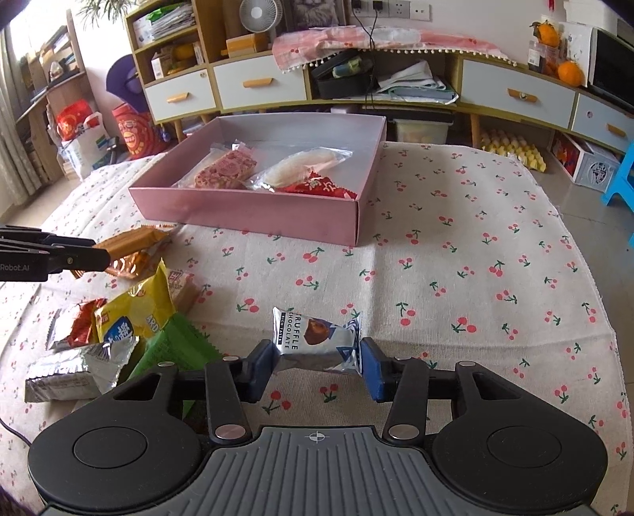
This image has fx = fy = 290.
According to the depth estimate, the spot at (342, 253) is 23 cm from the camera.
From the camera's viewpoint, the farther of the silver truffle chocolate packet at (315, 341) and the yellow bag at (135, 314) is the yellow bag.
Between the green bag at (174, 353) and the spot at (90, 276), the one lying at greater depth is the spot at (90, 276).
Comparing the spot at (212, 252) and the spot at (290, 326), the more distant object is the spot at (212, 252).
